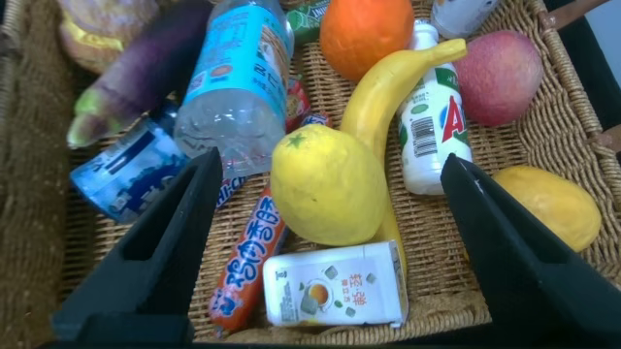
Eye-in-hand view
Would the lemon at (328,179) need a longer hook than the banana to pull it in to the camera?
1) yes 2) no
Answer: 2)
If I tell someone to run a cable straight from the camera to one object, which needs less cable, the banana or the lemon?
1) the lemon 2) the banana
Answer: 1)
